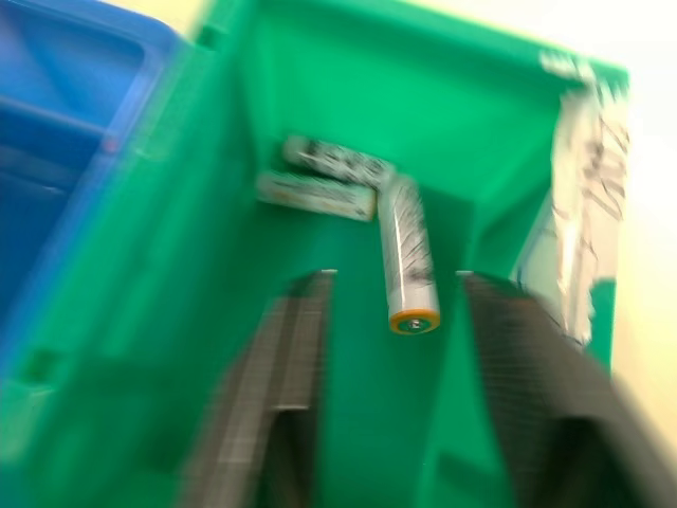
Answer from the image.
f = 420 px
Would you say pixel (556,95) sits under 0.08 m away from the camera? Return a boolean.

False

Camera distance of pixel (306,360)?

About 0.063 m from the camera.

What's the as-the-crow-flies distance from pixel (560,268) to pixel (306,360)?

Looks like 0.085 m.

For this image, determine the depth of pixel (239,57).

The camera is 0.135 m from pixel (239,57).

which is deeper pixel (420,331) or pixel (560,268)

Pixel (420,331), by depth.

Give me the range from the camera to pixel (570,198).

It's about 0.119 m away.

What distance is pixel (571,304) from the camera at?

Depth: 0.110 m.

